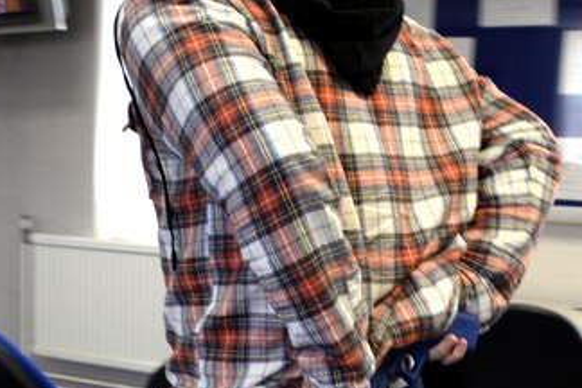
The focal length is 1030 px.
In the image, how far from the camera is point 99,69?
455cm

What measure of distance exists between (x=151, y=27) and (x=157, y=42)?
16 millimetres

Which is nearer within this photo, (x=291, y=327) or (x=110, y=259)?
(x=291, y=327)

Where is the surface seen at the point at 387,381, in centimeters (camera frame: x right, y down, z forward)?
(10, 20, 109)

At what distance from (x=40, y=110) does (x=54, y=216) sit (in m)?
0.49

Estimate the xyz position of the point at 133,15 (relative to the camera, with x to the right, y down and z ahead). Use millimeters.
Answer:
(-155, -175, 1022)

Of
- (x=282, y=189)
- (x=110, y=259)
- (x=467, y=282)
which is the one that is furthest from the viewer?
(x=110, y=259)

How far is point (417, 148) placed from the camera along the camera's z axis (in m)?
1.19

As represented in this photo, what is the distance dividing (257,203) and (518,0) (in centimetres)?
290

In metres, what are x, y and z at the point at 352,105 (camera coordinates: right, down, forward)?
(0.06, -0.09, 1.13)

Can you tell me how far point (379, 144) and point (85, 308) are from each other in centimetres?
350

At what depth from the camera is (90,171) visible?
4.58 m

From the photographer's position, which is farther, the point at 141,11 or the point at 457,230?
the point at 457,230

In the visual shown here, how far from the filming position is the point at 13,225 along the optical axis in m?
4.77

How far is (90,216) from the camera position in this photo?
4.58 metres

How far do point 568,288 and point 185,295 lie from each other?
2.78 m

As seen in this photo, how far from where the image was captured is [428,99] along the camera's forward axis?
48.7 inches

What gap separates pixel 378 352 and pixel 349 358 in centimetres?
10

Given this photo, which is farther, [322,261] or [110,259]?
[110,259]

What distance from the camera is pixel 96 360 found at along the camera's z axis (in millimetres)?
4451

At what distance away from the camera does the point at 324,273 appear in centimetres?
96

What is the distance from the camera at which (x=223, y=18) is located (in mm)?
1003

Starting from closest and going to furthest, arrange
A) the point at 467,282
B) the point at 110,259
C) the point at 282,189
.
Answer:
1. the point at 282,189
2. the point at 467,282
3. the point at 110,259
